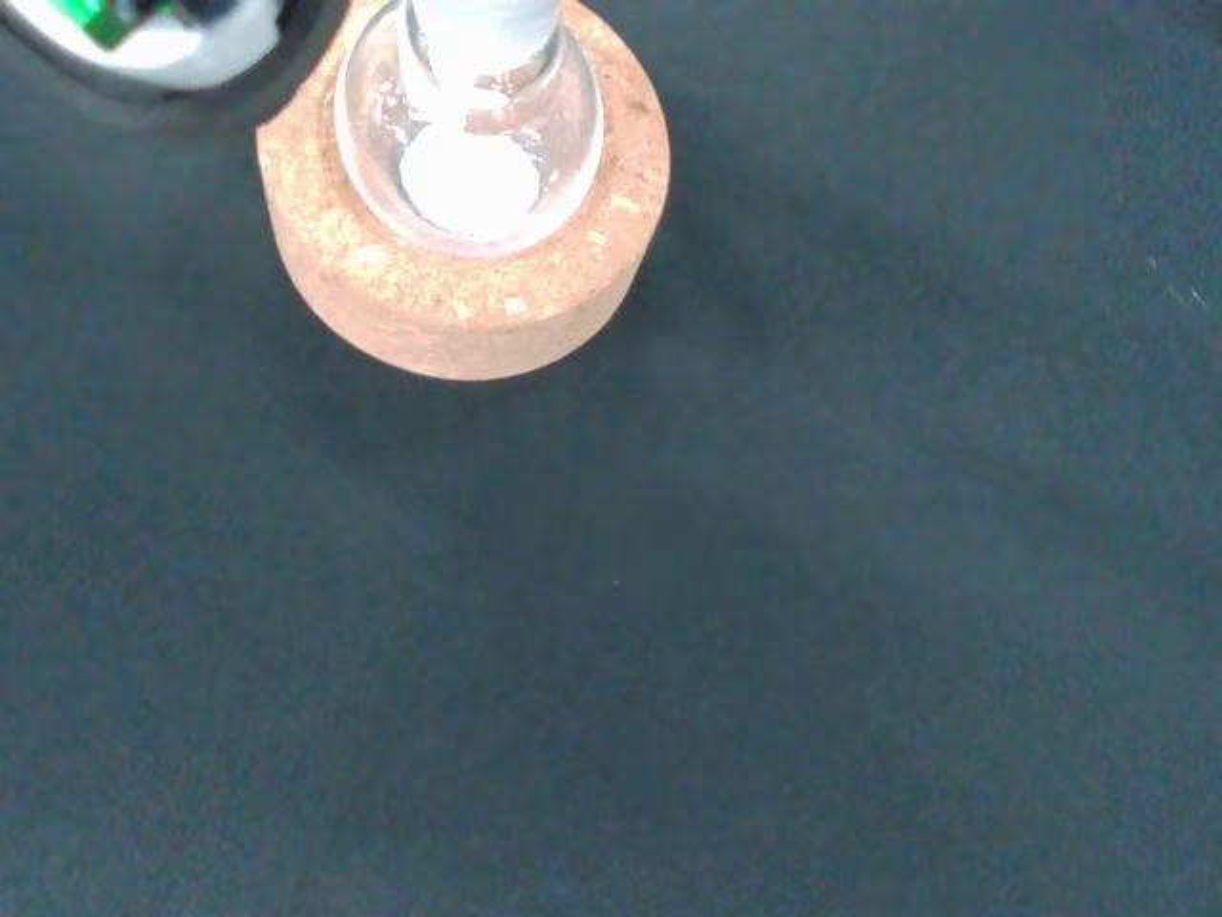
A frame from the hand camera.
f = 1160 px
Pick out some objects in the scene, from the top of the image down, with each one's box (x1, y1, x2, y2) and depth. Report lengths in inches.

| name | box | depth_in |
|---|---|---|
| round cork ring | [258, 0, 670, 380] | 8.2 |
| clear glass flask | [334, 0, 603, 258] | 7.9 |

